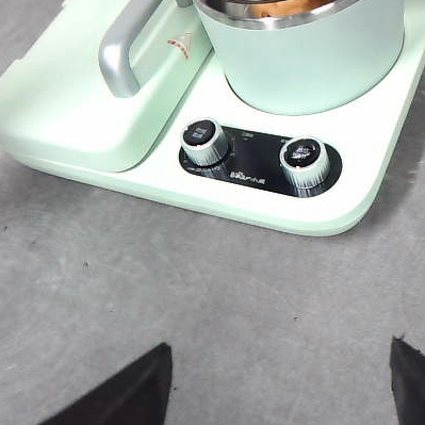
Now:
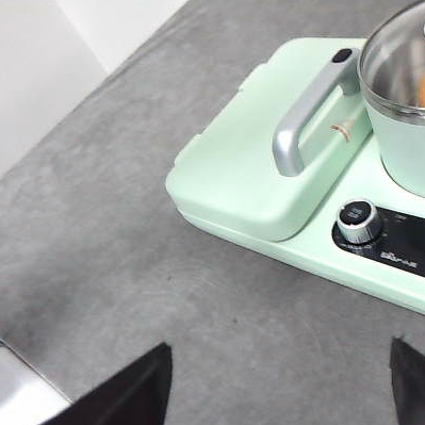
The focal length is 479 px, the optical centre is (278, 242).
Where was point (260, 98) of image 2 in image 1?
[86, 13]
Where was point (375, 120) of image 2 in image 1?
[212, 32]
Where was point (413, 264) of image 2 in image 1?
[262, 181]
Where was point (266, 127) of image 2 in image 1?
[93, 45]
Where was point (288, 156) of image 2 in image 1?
[118, 73]
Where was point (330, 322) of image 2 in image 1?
[189, 251]
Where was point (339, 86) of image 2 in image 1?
out of view
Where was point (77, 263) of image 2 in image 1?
out of view
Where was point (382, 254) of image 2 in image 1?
[232, 173]
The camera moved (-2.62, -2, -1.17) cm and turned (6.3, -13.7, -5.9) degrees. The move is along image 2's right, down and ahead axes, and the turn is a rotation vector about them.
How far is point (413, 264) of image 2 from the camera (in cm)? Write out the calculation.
Match in image 1: (262, 181)
Lens distortion: small
Without the rotation = (262, 181) rotated by (-6.3, 13.7, 5.9) degrees = (381, 238)
Shift in x = 381 - 413 = -32 px
Pixels from centre = 381 - 278 = 103 px
Depth = (focal length × move right - pixels from centre × move ahead) / shift = (479 × (-2.62) - 103 × (-1.17)) / (-32) = (-1254.98 - (-120.51)) / (-32) = -1134.47 / (-32) = 35.5 cm
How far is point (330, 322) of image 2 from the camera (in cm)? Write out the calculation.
Match in image 1: (189, 251)
Lens distortion: small
Without the rotation = (189, 251) rotated by (-6.3, 13.7, 5.9) degrees = (301, 300)
Shift in x = 301 - 330 = -29 px
Pixels from centre = 301 - 278 = 23 px
Depth = (focal length × move right - pixels from centre × move ahead) / shift = (479 × (-2.62) - 23 × (-1.17)) / (-29) = (-1254.98 - (-26.91)) / (-29) = -1228.07 / (-29) = 42.3 cm
